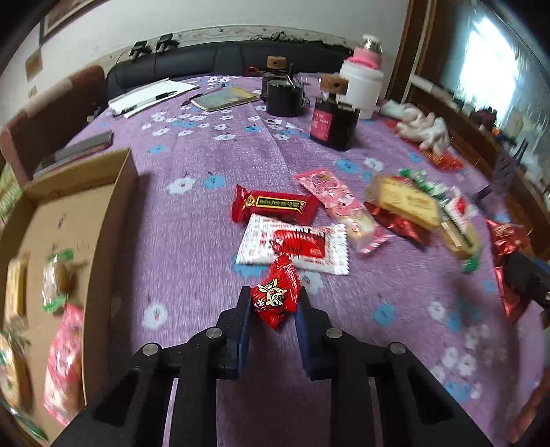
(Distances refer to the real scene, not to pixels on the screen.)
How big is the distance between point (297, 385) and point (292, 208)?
12.1 centimetres

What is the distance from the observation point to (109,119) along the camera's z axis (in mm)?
300

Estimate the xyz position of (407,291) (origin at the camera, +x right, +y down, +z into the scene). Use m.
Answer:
(0.109, 0.044, 0.141)

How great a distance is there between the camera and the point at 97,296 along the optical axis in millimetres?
93

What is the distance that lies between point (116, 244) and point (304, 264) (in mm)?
145

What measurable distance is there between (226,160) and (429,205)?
0.697 ft

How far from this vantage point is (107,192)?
0.173 meters

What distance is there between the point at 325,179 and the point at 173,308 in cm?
16.2

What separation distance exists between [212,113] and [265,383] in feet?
1.166

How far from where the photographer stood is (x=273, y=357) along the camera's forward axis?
0.111 meters

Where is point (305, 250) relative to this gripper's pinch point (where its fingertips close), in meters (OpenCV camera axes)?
(0.023, -0.026, 0.012)

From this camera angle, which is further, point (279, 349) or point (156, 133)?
point (156, 133)

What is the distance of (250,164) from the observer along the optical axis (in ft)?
0.686

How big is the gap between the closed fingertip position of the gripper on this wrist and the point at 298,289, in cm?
2.2

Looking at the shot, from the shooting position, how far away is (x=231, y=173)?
19.9cm

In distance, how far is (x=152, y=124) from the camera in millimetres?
270

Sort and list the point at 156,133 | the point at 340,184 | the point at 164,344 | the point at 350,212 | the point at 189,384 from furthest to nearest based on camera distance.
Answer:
the point at 156,133 > the point at 340,184 > the point at 350,212 > the point at 164,344 > the point at 189,384

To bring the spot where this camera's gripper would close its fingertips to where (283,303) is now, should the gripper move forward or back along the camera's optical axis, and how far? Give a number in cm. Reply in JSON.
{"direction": "back", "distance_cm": 1.9}

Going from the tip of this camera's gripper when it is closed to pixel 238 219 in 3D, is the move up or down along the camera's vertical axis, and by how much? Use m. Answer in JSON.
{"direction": "up", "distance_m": 0.048}

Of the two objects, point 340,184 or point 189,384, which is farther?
point 340,184

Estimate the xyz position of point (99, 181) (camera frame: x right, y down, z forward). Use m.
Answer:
(-0.192, -0.062, 0.172)

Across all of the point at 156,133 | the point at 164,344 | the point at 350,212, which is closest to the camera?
the point at 164,344

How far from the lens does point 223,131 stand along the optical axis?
251 mm

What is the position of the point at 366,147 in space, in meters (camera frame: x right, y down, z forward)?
(0.134, -0.127, 0.259)

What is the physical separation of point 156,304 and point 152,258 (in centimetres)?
3.6

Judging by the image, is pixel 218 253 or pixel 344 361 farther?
pixel 218 253

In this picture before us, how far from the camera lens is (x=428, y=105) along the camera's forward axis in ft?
2.577
